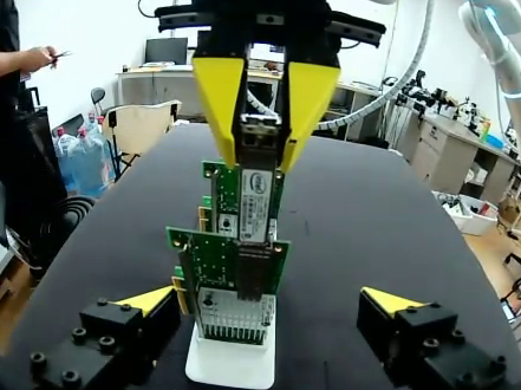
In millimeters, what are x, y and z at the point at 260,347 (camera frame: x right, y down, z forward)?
(-1, 138, 197)

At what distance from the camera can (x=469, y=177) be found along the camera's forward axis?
1.606 metres

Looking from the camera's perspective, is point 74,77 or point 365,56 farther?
point 365,56

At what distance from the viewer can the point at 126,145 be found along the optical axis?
1.335 metres

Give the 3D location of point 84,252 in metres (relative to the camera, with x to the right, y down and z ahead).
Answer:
(-0.238, 0.075, 0.267)

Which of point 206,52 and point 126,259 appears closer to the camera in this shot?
point 206,52

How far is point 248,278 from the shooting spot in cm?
12.2

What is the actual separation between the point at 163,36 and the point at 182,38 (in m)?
0.451

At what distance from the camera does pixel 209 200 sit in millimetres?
210

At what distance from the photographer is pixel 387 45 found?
7.711 ft

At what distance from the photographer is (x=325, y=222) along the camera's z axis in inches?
14.91

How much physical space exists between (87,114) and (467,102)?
13.625 feet

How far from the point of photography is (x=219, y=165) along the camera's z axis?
0.189m

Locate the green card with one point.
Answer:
(230,267)

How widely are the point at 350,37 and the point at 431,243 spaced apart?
1.244 ft

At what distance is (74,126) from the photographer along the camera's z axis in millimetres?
1739

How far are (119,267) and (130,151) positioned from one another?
133.6 cm

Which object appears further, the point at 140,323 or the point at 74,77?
the point at 74,77
